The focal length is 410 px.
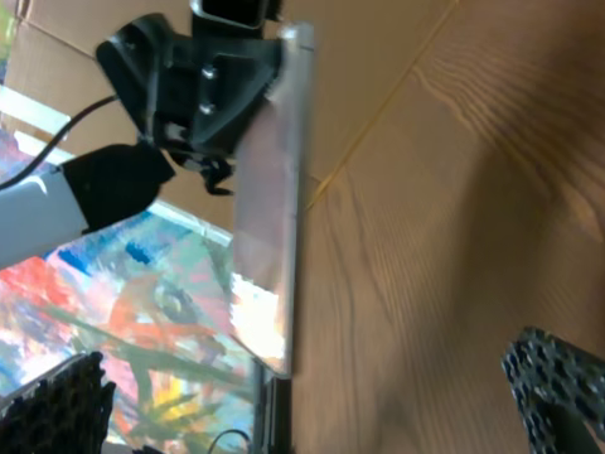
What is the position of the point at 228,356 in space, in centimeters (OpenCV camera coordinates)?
(-19.9, 34.7, 109.4)

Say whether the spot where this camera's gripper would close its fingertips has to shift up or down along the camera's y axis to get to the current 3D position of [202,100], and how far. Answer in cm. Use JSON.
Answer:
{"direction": "up", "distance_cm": 10.6}

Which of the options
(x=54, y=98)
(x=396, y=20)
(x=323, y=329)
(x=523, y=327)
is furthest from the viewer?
(x=54, y=98)

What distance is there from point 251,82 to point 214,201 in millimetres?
666

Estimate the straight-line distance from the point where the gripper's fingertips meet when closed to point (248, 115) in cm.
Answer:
14.9

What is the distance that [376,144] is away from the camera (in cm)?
66.8

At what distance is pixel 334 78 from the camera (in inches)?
28.03

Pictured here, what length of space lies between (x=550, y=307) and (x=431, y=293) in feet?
0.39

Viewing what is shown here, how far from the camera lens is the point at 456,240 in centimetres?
37.7

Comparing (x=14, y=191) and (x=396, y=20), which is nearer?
(x=14, y=191)

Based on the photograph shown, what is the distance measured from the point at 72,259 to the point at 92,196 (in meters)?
0.75

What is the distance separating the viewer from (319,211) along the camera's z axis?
771 mm

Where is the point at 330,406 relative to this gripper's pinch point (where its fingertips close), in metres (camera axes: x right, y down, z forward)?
(0.033, 0.158, 0.344)

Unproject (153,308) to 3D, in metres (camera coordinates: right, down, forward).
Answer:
(-0.374, 0.203, 1.011)

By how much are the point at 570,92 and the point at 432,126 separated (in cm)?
19.6

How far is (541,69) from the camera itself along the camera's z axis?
1.234ft

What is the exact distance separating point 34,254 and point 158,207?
576 mm

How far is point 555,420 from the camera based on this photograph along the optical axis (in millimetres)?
79

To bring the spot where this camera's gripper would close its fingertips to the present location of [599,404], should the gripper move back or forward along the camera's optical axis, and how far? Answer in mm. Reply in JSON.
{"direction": "back", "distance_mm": 25}

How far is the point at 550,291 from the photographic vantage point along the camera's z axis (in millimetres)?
269

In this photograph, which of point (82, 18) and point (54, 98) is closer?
point (82, 18)

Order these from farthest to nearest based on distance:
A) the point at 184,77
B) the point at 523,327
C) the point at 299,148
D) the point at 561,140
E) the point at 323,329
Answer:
the point at 323,329, the point at 561,140, the point at 523,327, the point at 184,77, the point at 299,148

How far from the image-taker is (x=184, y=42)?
240mm

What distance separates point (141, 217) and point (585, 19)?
2.632ft

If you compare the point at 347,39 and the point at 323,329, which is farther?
the point at 347,39

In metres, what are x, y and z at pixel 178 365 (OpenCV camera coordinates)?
(-0.344, 0.382, 1.121)

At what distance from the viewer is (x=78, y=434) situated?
0.273ft
